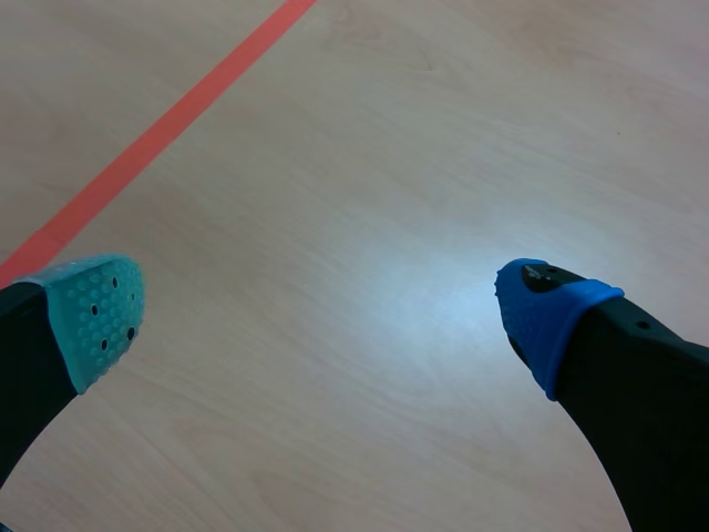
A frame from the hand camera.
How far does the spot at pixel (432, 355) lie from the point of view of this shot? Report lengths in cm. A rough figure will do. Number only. 28
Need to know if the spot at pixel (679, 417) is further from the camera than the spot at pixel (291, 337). No.
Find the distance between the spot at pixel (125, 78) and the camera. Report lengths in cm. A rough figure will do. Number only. 32
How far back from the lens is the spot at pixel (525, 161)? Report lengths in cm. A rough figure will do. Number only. 35
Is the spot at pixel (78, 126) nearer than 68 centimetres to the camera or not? Yes.
